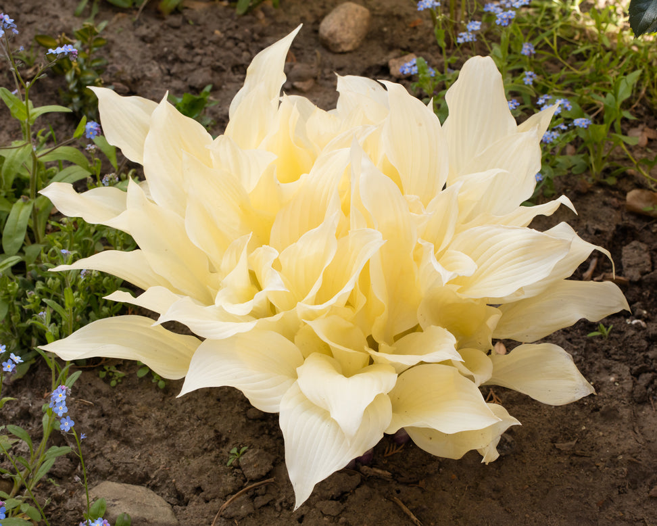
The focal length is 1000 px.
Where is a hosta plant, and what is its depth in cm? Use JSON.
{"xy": [342, 259], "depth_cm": 57.9}
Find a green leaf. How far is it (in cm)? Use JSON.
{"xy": [65, 156], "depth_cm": 74.1}
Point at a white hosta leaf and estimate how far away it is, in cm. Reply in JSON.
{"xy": [130, 344], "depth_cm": 59.2}
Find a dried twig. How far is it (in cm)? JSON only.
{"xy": [239, 495], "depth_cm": 62.2}
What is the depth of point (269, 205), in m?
0.613
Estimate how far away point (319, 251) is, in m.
0.571
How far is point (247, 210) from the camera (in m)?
0.609
